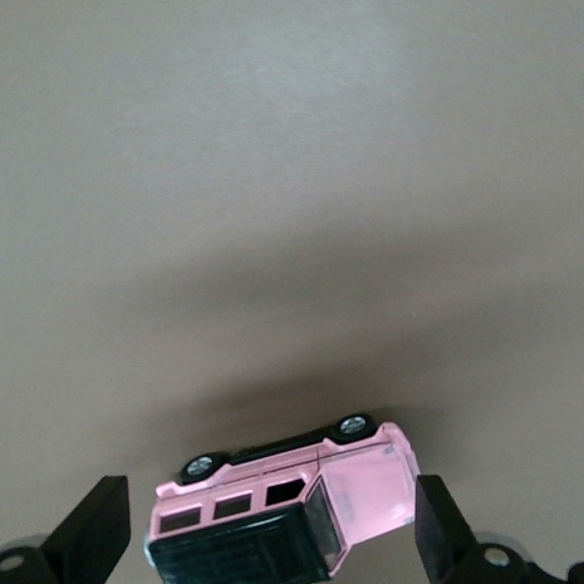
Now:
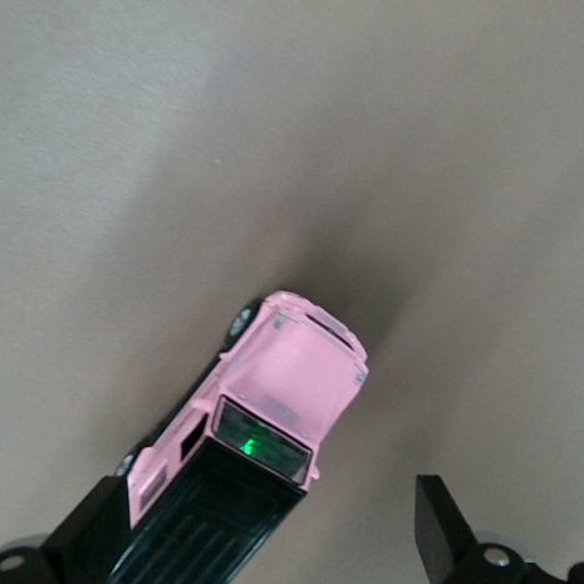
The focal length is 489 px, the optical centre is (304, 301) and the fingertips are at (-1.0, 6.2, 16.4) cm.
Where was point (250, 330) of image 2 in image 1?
[362, 442]
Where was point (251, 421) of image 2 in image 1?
[325, 504]
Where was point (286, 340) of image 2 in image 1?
[383, 466]
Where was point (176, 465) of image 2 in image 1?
[262, 504]
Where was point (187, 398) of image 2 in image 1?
[283, 448]
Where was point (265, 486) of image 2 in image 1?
[309, 556]
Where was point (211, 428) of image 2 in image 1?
[305, 498]
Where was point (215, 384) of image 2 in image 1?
[316, 460]
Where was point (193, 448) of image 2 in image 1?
[283, 503]
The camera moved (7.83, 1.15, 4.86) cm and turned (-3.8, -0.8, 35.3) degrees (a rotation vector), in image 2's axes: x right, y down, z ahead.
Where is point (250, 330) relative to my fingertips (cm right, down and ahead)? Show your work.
Same point in image 1: (362, 442)
Lens distortion: small
With the camera's turn undone = (362, 442) rotated by (3.8, 0.8, -35.3) degrees = (428, 349)
Parallax in x = 428 - 250 = 178 px
Pixels from centre = 428 - 304 = 124 px
Depth = (focal length * move right - pixels from centre * move ahead) / parallax = (489 * 7.83 - 124 * 4.86) / 178 = (3828.87 - 602.64) / 178 = 3226.23 / 178 = 18.1 cm
Right of the camera = (x - centre x) * depth / focal length = (250 - 304) * 18.1 / 489 = -2.0 cm
Down from the camera = (y - centre y) * depth / focal length = (330 - 301) * 18.1 / 489 = 1.1 cm
From the fingertips = (right, down, depth) - fingertips = (-2.0, 1.1, 18.1) - (-1.0, 6.2, 16.4) = (-1.0, -5.1, 1.7) cm
If I closed now, would that point be between the fingertips? no
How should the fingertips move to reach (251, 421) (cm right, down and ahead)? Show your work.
Same point in image 1: (325, 504)
Lens distortion: small
With the camera's turn undone = (325, 504) rotated by (3.8, 0.8, -35.3) degrees = (433, 419)
Parallax in x = 433 - 251 = 182 px
Pixels from centre = 433 - 304 = 129 px
Depth = (focal length * move right - pixels from centre * move ahead) / parallax = (489 * 7.83 - 129 * 4.86) / 182 = (3828.87 - 626.94) / 182 = 3201.93 / 182 = 17.6 cm
Right of the camera = (x - centre x) * depth / focal length = (251 - 304) * 17.6 / 489 = -1.9 cm
Down from the camera = (y - centre y) * depth / focal length = (421 - 301) * 17.6 / 489 = 4.3 cm
From the fingertips = (right, down, depth) - fingertips = (-1.9, 4.3, 17.6) - (-1.0, 6.2, 16.4) = (-0.9, -1.9, 1.2) cm
If I closed now, would that point be between the fingertips? no
